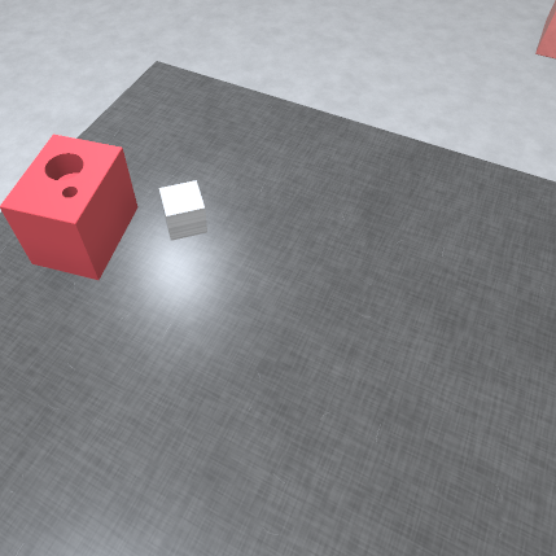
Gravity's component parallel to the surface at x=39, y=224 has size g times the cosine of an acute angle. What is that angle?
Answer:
0 degrees
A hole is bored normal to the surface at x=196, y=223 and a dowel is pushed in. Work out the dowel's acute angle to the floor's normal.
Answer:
90 degrees
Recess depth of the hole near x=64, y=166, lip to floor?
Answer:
0.9 inches
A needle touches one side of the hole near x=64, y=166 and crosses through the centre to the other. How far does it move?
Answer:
1.2 inches
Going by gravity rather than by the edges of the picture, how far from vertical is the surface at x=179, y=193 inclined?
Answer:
90 degrees
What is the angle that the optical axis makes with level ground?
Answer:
56 degrees
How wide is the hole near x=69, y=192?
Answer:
0.5 inches
